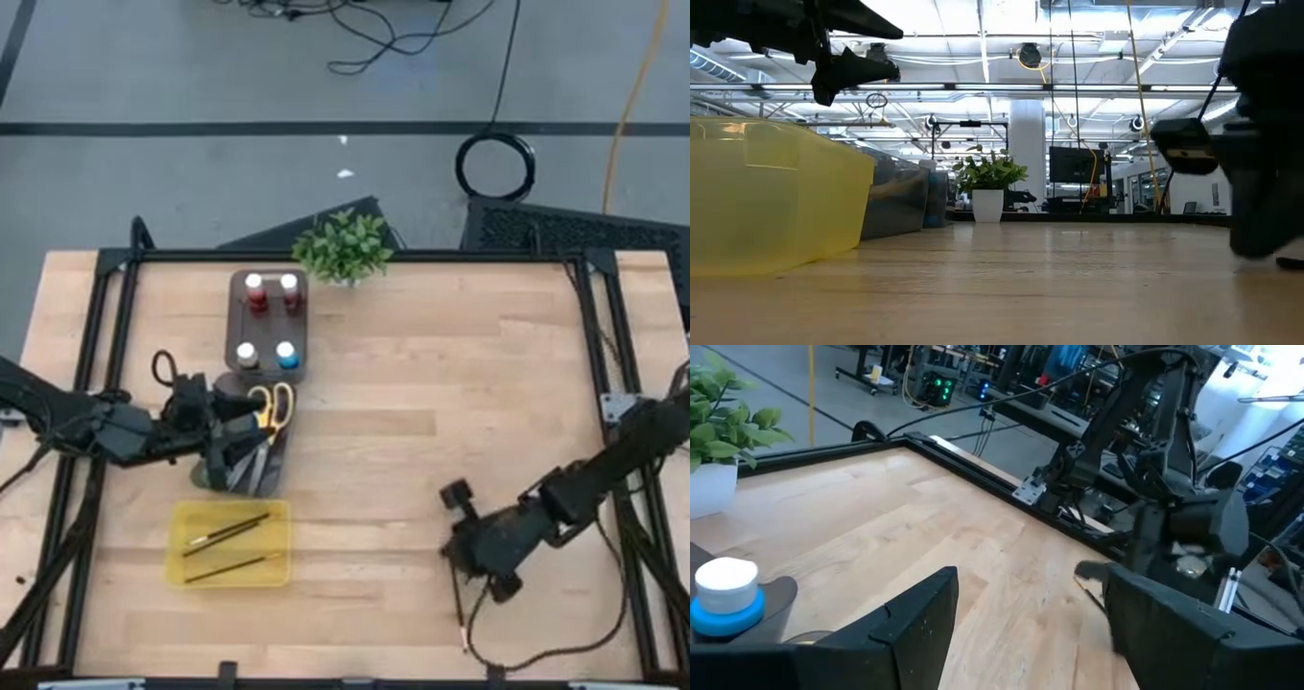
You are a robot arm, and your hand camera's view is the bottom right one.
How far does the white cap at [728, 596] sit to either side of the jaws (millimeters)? Left: 161 mm.
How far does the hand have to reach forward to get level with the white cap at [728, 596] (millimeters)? 49 mm.
